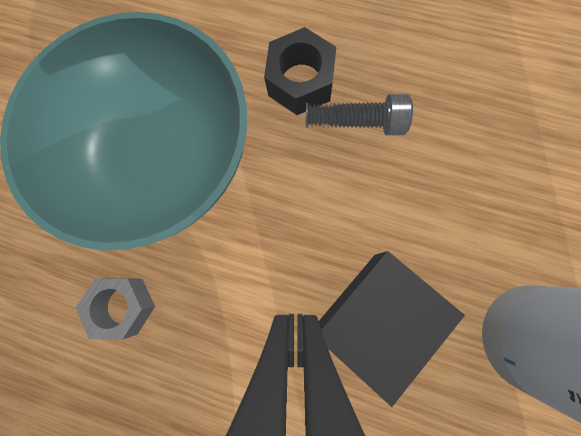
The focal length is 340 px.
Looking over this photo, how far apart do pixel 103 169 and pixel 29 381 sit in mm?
105

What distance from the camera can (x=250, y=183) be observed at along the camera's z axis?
0.166 m

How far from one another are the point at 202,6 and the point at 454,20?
0.442ft

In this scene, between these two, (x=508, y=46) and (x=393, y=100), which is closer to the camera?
(x=393, y=100)

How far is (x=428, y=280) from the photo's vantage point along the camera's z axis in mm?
154

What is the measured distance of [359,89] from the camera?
0.172m

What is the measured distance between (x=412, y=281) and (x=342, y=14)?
144 mm

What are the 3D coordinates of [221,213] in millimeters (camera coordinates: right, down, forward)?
(-34, -2, 165)

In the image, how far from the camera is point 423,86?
6.70 inches

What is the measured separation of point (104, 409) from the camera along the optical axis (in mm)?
152

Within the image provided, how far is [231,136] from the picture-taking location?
0.154 meters

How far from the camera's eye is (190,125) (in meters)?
0.169

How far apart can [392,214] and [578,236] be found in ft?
0.277

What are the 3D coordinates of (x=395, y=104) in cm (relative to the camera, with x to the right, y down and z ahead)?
(4.7, -5.0, 15.0)

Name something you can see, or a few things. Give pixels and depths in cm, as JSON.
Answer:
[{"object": "bolt", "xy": [366, 114], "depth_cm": 15.4}, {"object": "nut", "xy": [99, 312], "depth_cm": 15.3}, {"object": "bowl", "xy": [123, 131], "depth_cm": 17.0}, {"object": "block", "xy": [388, 325], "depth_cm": 12.6}]

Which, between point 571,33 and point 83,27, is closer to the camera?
point 83,27

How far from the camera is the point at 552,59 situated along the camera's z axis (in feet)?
0.555
